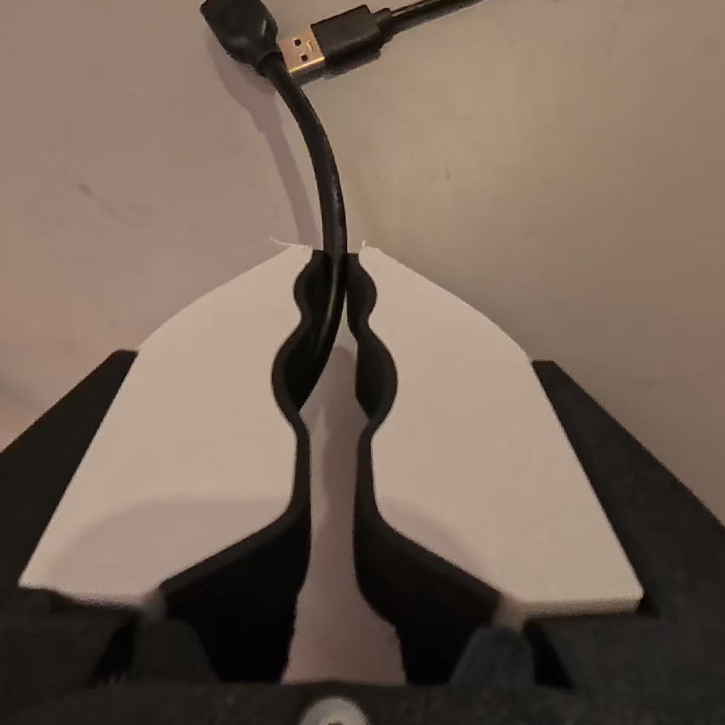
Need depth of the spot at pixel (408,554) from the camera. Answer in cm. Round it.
I'd say 7 cm.
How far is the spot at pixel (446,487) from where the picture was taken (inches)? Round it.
Maybe 3 in.
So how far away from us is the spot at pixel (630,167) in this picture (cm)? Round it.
20 cm or so.
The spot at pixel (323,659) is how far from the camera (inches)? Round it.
It's 8 in away.
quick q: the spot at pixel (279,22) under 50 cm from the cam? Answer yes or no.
Yes.
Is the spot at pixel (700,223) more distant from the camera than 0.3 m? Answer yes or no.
No.
